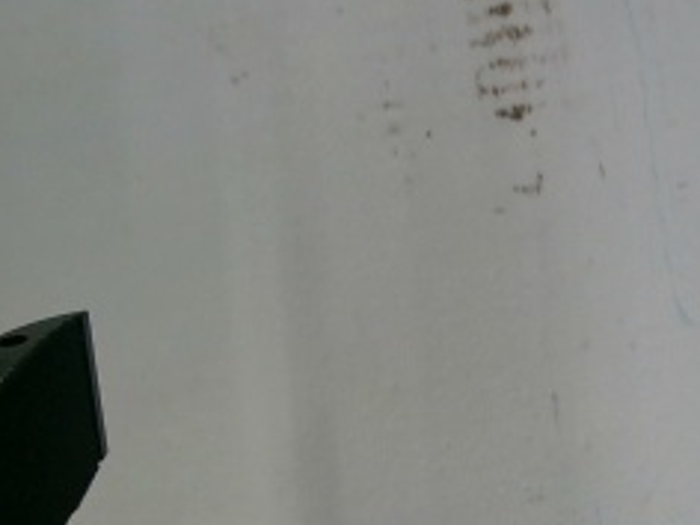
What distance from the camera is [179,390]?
259 mm

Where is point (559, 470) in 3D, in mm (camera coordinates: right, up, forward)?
(91, -91, 278)

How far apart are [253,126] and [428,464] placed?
160 mm

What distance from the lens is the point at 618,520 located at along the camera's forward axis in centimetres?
28.0

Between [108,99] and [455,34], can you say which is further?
[455,34]

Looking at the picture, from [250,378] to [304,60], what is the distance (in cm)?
13.4

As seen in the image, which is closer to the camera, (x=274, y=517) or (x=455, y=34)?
(x=274, y=517)

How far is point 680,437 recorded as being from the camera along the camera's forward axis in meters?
0.286

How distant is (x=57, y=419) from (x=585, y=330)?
244mm

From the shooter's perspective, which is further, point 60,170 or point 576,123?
point 576,123

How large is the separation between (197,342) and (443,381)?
0.105 m

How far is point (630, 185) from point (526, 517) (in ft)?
0.501

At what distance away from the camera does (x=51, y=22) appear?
0.853 feet

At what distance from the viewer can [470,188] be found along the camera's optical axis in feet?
0.917

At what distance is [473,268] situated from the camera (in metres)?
0.278

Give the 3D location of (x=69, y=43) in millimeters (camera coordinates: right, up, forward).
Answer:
(-113, 88, 260)

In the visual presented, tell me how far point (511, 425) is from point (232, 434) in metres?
0.119

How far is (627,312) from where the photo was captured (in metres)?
0.286

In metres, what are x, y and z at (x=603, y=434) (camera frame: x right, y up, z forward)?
(0.111, -0.076, 0.281)

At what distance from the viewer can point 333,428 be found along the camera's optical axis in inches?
10.48

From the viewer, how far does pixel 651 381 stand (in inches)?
11.24
